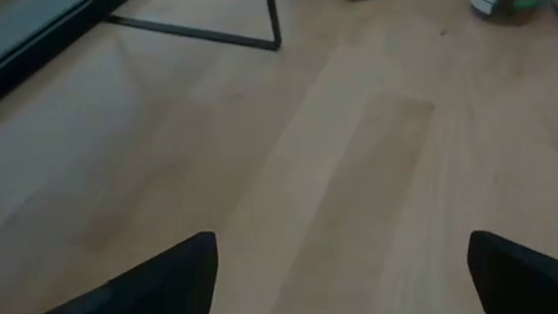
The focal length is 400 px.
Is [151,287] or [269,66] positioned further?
[269,66]

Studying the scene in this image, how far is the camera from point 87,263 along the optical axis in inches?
9.31

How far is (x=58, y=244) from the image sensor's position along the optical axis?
0.818ft

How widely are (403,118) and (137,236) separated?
19.2 cm

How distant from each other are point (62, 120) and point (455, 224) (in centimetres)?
30.3

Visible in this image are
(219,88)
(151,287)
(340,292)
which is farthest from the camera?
(219,88)

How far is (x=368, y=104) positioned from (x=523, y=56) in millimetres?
136

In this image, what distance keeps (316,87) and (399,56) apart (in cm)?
7.6

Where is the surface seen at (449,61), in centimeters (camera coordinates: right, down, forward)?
(13.7, -7.7, 31.6)

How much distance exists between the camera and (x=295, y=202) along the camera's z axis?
9.66 inches

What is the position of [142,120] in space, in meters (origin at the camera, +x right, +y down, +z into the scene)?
(-0.104, -0.028, 0.318)

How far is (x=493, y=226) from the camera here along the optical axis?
21.3 cm

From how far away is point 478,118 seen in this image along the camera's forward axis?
270 millimetres

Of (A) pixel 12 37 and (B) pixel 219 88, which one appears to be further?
(A) pixel 12 37

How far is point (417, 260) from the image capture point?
0.207m

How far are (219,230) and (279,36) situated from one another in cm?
19.2

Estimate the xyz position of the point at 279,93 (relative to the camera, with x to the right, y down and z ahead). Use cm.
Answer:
(0.1, -4.9, 31.8)

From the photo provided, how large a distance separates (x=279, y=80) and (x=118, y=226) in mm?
164

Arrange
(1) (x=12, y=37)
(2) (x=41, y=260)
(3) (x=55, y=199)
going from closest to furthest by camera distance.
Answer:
(2) (x=41, y=260), (3) (x=55, y=199), (1) (x=12, y=37)

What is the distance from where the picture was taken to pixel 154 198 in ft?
0.864

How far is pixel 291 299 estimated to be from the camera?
20.4 centimetres

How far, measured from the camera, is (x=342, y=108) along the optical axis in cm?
29.7

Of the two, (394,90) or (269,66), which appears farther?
(269,66)
